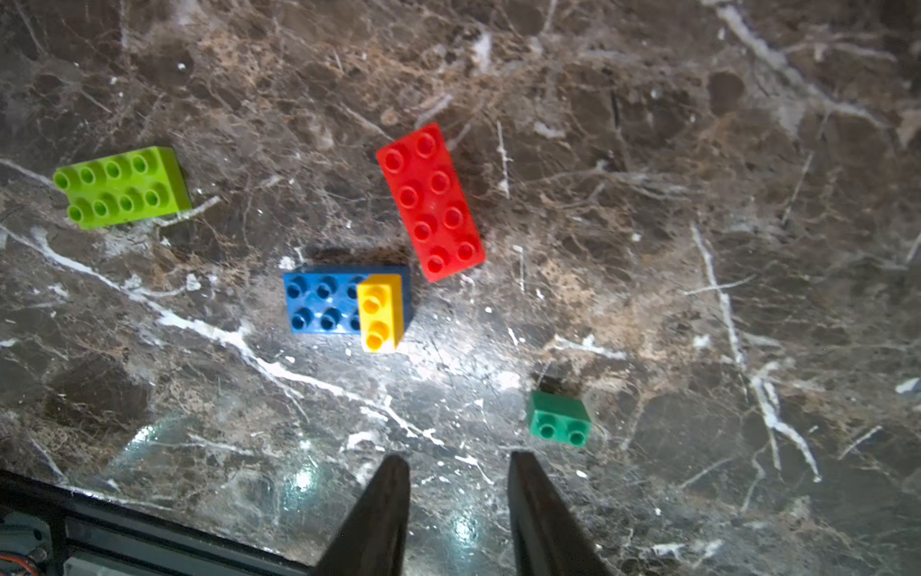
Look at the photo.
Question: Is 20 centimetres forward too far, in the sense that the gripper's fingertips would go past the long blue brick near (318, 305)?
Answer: Yep

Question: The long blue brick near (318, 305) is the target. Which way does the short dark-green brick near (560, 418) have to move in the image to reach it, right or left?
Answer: left

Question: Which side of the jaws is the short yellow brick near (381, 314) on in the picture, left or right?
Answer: left

